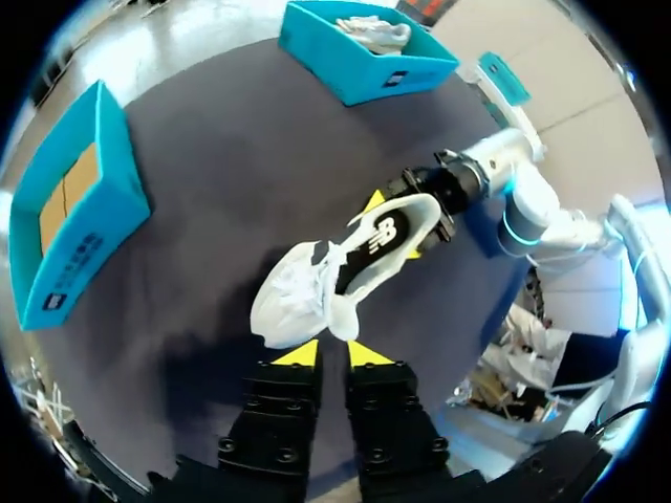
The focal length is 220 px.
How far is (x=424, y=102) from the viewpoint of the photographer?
451 mm

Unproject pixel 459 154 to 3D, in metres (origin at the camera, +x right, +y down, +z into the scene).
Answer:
(0.218, -0.177, 0.311)

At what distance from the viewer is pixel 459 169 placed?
0.829 feet

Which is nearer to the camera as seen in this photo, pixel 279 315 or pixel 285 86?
pixel 279 315

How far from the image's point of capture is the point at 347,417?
313mm

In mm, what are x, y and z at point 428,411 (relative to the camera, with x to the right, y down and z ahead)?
(202, 332, 358)

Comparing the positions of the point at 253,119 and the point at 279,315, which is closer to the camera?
the point at 279,315

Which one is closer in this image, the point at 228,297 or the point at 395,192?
the point at 228,297

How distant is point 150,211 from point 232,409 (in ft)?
1.120

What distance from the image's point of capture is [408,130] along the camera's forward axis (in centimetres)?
41.5

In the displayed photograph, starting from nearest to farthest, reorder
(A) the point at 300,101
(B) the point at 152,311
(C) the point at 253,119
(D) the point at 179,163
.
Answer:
(B) the point at 152,311 → (D) the point at 179,163 → (C) the point at 253,119 → (A) the point at 300,101

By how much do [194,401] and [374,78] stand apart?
25.22 inches

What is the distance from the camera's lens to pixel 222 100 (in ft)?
1.000

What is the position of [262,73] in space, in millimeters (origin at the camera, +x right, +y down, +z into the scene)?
(-151, -386, 332)

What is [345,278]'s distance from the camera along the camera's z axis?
0.312 meters

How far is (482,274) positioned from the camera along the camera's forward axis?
434 millimetres

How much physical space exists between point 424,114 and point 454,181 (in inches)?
12.86

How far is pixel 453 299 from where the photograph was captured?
1.306ft

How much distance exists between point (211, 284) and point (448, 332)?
0.435 m

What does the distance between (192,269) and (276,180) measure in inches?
7.32

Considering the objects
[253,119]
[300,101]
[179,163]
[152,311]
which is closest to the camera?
[152,311]

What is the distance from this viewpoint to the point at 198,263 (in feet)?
0.915

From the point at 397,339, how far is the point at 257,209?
1.024 feet
